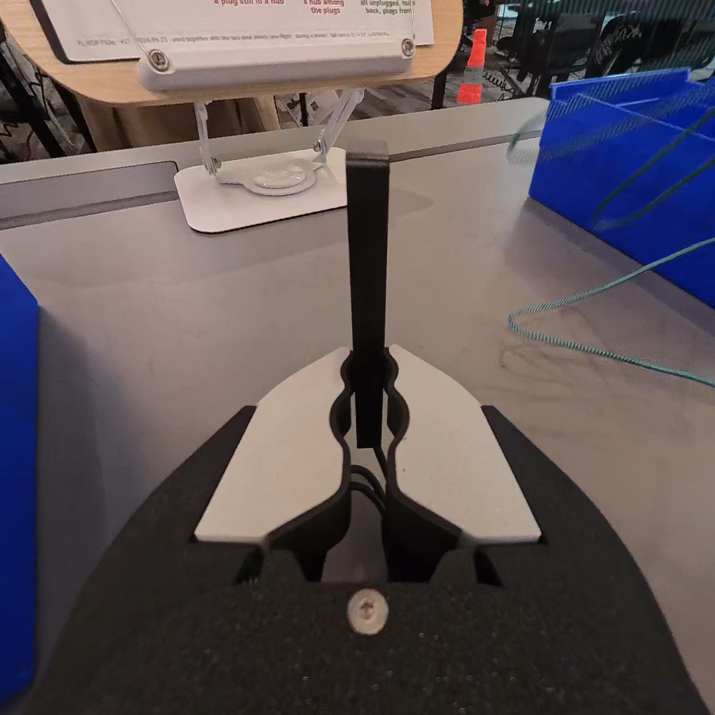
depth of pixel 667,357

24.0 cm.

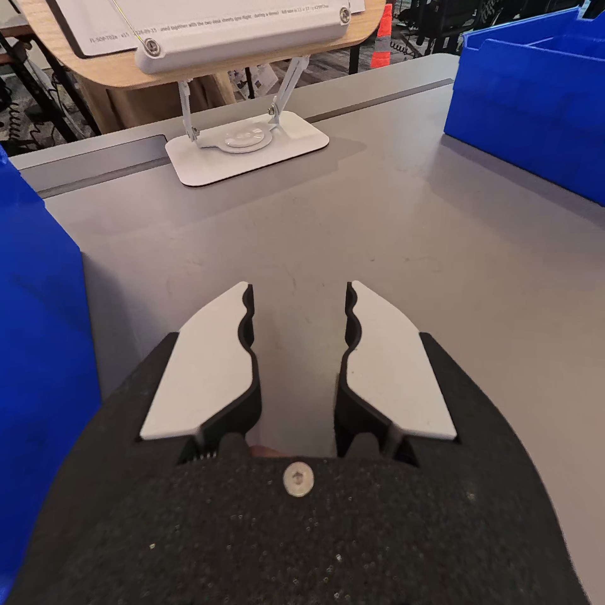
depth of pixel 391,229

26.3 cm.

